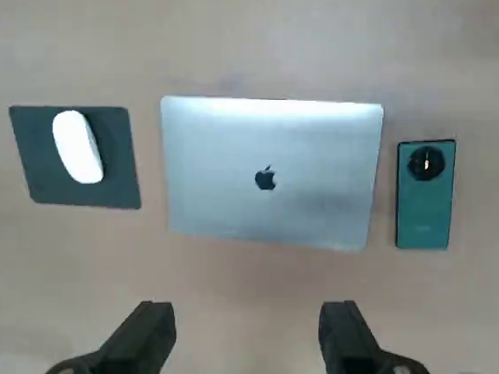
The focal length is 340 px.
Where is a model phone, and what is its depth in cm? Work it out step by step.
Pixel: (424, 195)
Opposite edges: (396, 193), (452, 195)
Size in the image = √((452 − 396)² + (195 − 193)²) = 56 px
Actual size ≈ 7.3 cm
Distance = focal length × actual size / size in the image = 340 × 7.3 / 56 = 44.3 cm
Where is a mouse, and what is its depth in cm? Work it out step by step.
Pixel: (78, 146)
Opposite edges: (66, 110), (87, 184)
Size in the image = √((87 − 66)² + (184 − 110)²) = 77 px
Actual size ≈ 11.4 cm
Distance = focal length × actual size / size in the image = 340 × 11.4 / 77 = 50.3 cm
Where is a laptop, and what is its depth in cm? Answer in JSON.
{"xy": [269, 171], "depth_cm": 48.9}
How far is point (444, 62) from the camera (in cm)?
41.3
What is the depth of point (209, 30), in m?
0.45
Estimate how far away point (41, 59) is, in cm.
50.0
